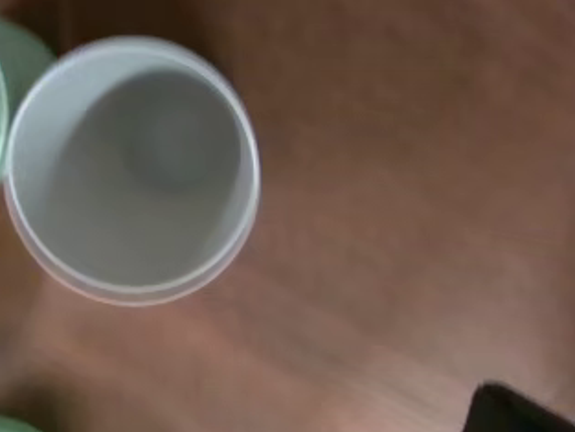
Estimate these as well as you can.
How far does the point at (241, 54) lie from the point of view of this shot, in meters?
0.244 m.
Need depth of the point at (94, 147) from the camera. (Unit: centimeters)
23.9 cm.
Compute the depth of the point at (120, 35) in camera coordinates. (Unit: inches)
9.5 in.
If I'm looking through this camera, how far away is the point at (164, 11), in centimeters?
24.0 cm.
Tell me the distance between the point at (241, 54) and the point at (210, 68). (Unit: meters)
0.015 m.
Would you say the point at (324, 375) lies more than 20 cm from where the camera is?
Yes.
